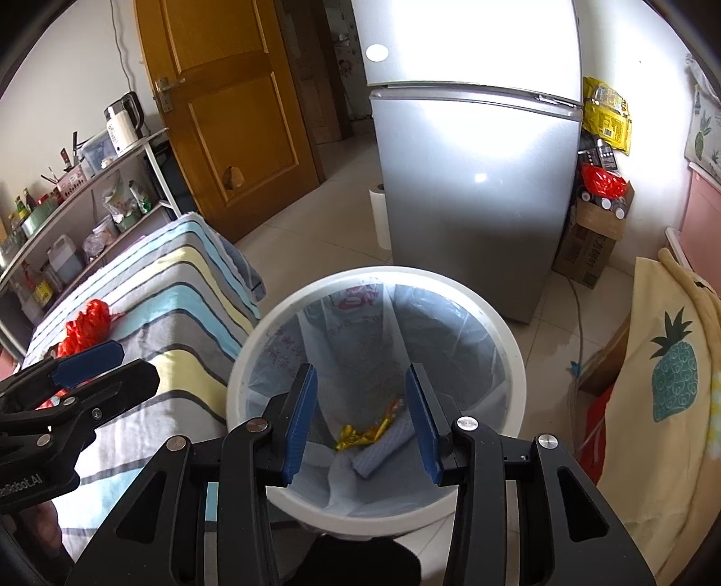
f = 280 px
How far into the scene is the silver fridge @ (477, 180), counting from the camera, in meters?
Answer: About 0.514 meters.
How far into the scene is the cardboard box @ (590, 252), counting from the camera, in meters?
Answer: About 0.677 meters.
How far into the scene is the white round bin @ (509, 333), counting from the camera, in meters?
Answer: About 0.201 meters.
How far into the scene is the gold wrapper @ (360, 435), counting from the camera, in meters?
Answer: About 0.340 meters.
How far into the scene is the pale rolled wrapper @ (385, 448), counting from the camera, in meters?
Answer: About 0.319 meters.
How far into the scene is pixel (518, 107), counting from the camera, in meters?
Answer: About 0.346 meters.
